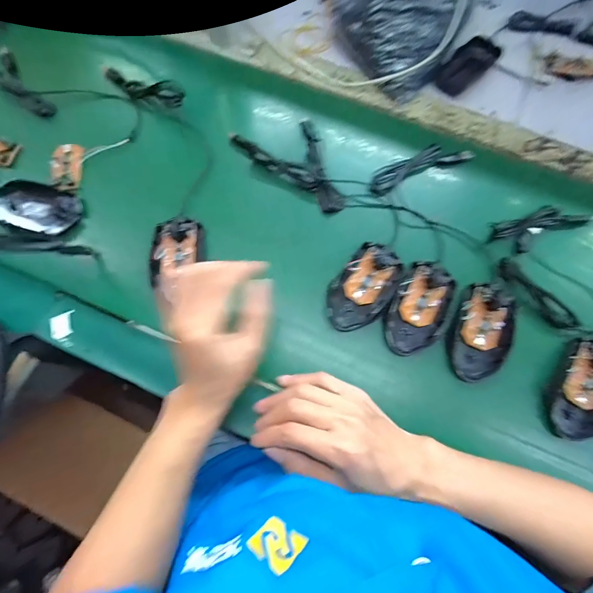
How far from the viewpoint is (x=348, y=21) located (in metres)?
0.45

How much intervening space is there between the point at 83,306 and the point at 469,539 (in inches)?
16.69

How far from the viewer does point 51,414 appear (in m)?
0.59

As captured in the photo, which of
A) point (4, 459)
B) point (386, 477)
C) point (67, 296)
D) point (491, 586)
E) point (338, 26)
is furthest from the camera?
point (4, 459)

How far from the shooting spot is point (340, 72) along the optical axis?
46.4 centimetres

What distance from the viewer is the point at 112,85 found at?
457mm

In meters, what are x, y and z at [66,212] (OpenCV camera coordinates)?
(-0.290, -0.106, 0.401)

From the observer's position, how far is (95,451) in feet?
2.02

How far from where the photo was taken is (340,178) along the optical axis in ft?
1.34

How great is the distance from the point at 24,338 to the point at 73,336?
51 mm

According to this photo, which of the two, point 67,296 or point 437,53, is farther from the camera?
point 437,53

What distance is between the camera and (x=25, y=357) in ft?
1.15

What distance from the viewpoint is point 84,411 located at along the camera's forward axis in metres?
0.61

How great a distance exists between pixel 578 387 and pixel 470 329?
0.408ft

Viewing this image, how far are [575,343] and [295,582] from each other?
0.38 meters

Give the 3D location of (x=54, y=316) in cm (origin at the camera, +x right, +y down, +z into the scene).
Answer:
(-27.5, 2.3, 36.1)

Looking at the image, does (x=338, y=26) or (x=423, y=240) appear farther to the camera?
(x=338, y=26)

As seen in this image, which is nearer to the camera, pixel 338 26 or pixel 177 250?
pixel 177 250

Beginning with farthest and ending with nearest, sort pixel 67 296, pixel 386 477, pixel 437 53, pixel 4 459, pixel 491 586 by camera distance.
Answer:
pixel 4 459, pixel 437 53, pixel 67 296, pixel 386 477, pixel 491 586

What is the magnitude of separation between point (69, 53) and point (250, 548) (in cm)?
65.3

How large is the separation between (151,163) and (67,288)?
204 millimetres

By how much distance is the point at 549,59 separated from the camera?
0.48 metres

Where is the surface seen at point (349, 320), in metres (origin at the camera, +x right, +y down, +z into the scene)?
(0.061, 0.028, 0.367)
